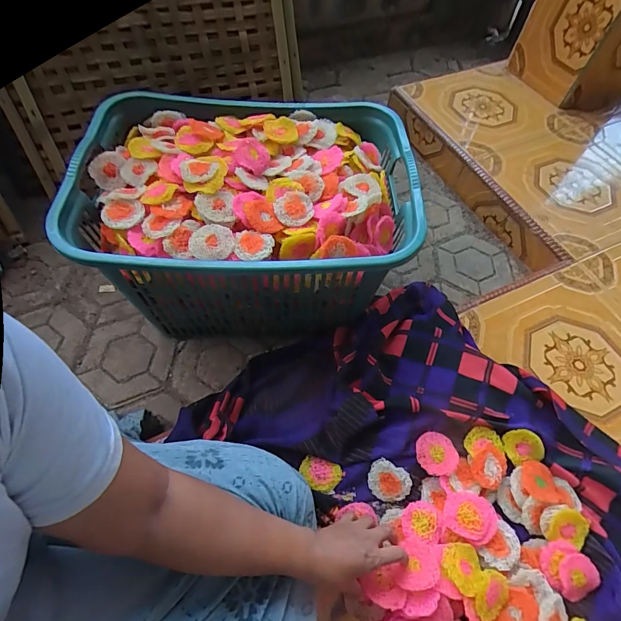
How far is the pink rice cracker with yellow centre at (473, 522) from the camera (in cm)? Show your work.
Edge pixels: (471, 492), (471, 544)
Physical span ~ 8.0 cm
Apparent span = 544 - 492 = 52 px
Focal length ~ 370 px
Depth = focal length * physical span / apparent span = 370 * 8.0 / 52 = 56.9 cm
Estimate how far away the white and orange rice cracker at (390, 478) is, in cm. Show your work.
Edge pixels: (384, 458), (384, 502)
Physical span ~ 7.2 cm
Apparent span = 502 - 458 = 44 px
Depth = focal length * physical span / apparent span = 370 * 7.2 / 44 = 60.5 cm
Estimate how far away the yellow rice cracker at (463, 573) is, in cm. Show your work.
Edge pixels: (462, 542), (462, 596)
Physical span ~ 7.7 cm
Apparent span = 596 - 542 = 54 px
Depth = focal length * physical span / apparent span = 370 * 7.7 / 54 = 52.8 cm
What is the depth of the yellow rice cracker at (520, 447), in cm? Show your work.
Edge pixels: (503, 447), (544, 447)
Physical span ~ 7.0 cm
Apparent span = 544 - 503 = 41 px
Depth = focal length * physical span / apparent span = 370 * 7.0 / 41 = 63.2 cm
